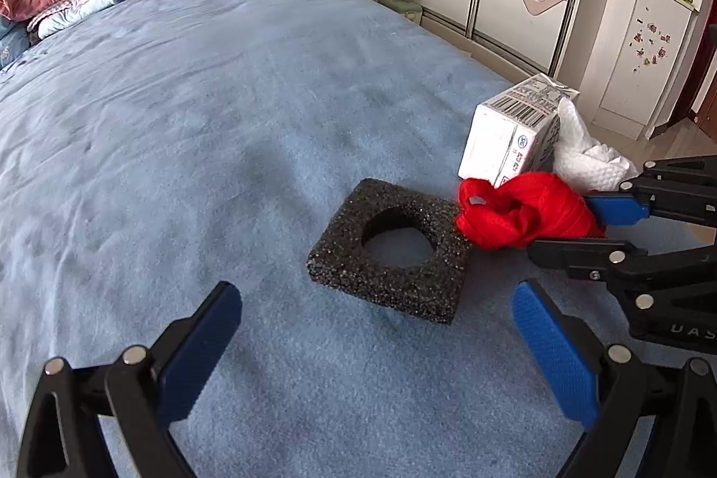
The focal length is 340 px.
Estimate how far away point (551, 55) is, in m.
1.214
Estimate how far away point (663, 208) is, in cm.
12.9
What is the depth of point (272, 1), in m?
0.534
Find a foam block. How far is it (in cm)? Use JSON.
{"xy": [425, 291], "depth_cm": 12.9}
